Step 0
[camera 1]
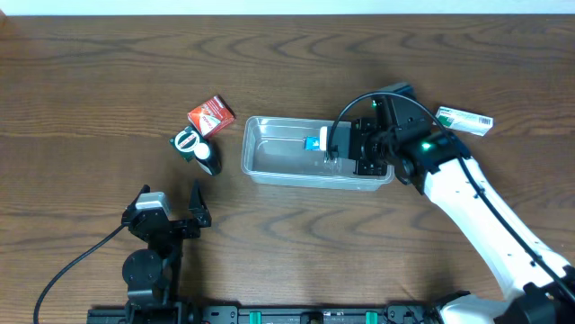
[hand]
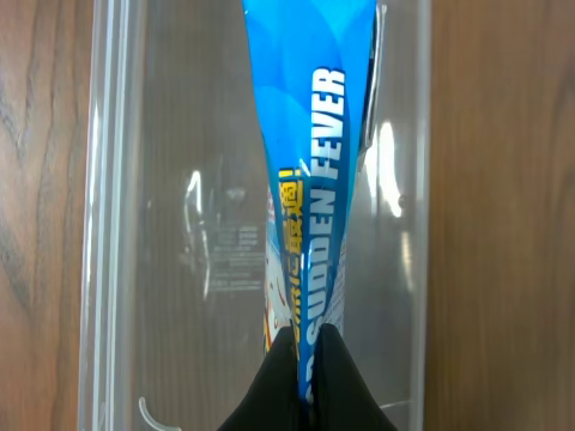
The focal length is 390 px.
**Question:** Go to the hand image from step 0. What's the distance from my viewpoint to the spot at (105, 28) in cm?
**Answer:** 22.0 centimeters

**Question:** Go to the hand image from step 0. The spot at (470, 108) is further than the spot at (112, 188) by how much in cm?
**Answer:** 8.6 centimeters

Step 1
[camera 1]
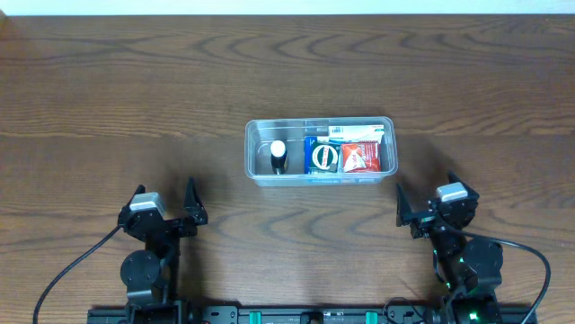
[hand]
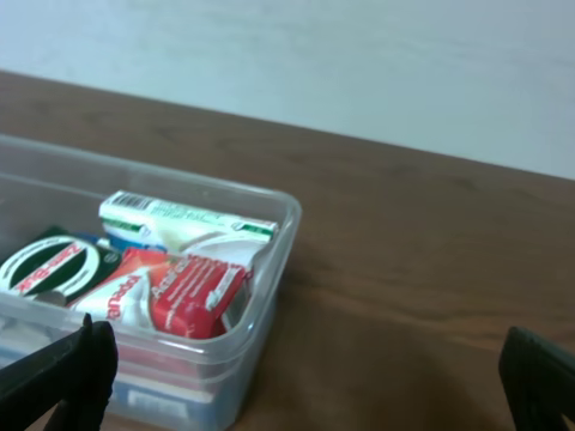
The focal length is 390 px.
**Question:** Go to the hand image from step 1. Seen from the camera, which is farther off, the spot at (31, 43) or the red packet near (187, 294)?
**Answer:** the spot at (31, 43)

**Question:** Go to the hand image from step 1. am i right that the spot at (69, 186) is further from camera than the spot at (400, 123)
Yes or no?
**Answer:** no

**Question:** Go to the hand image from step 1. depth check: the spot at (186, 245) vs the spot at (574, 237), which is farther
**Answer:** the spot at (574, 237)

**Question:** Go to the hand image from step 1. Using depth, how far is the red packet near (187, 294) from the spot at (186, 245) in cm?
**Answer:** 4.6 centimeters

